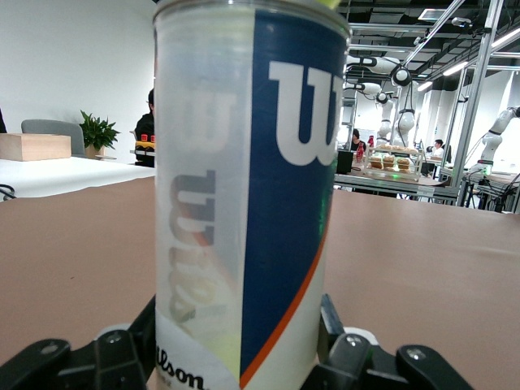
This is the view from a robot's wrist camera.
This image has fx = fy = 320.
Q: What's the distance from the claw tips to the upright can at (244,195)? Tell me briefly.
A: Right now, the upright can at (244,195) is 100 mm from the gripper tips.
